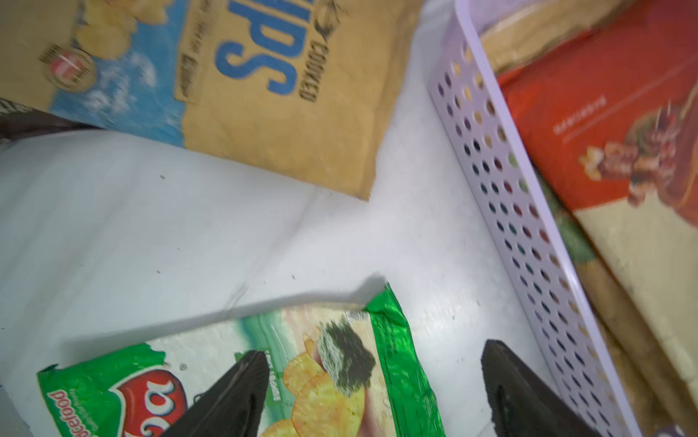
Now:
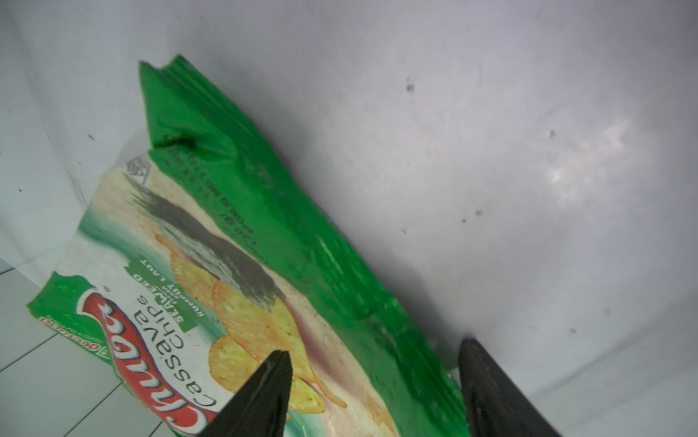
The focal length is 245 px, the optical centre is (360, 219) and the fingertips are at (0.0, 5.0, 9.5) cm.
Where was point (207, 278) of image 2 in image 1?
[316, 370]
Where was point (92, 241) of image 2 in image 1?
[237, 331]
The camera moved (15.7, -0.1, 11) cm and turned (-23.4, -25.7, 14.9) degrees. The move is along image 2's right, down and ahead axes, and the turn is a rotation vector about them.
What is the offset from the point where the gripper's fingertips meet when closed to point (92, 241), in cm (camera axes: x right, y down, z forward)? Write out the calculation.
In image 1: (237, 331)
Lens distortion: small
With the camera's turn undone = (237, 331) rotated by (23.4, 25.7, -14.9) degrees = (376, 229)
Parallax in x = 376 − 92 = 284 px
Pixels from centre = 376 − 360 = 16 px
Depth = (focal length × move right − pixels from centre × move ahead) ÷ parallax = (245 × 15.7 − 16 × 11) ÷ 284 = (3846.5 − 176) ÷ 284 = 3670.5 ÷ 284 = 12.9 cm
Right of the camera = (x − centre x) × depth ÷ focal length = (92 − 360) × 12.9 ÷ 245 = -14.1 cm
Down from the camera = (y − centre y) × depth ÷ focal length = (241 − 219) × 12.9 ÷ 245 = 1.2 cm
Offset = (right, down, depth) − fingertips = (-14.1, 1.2, 12.9) − (0.0, 5.0, 9.5) = (-14.1, -3.8, 3.4) cm
Between the fingers? no
